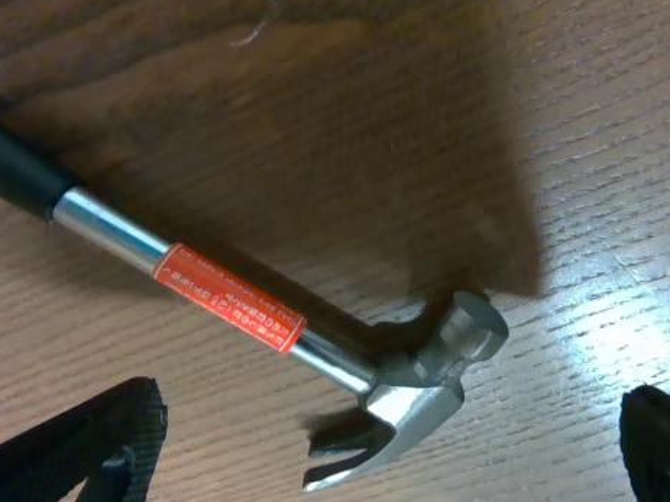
Is the small hammer left or right of the gripper, and by how much (mm)? Number only. Count right as positive.

4

Please report the distance between the lens and the small hammer. (in mm) Number only.

110

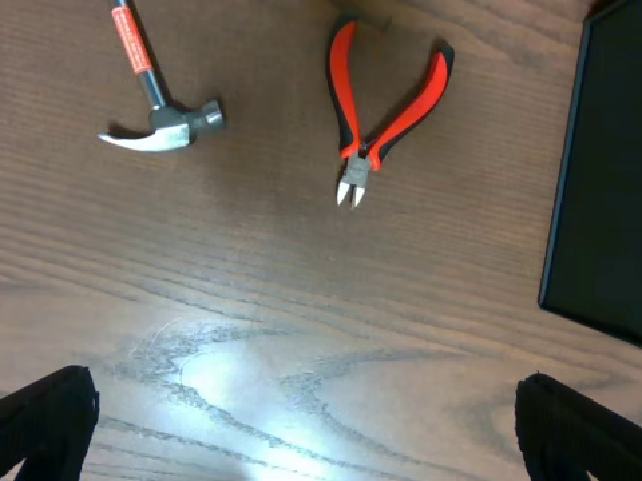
Is the small hammer left or right of the gripper, and by how much (mm)? Number only. Count right as positive.

-71

Please report the distance between the lens and the small hammer. (in mm) Number only.

232

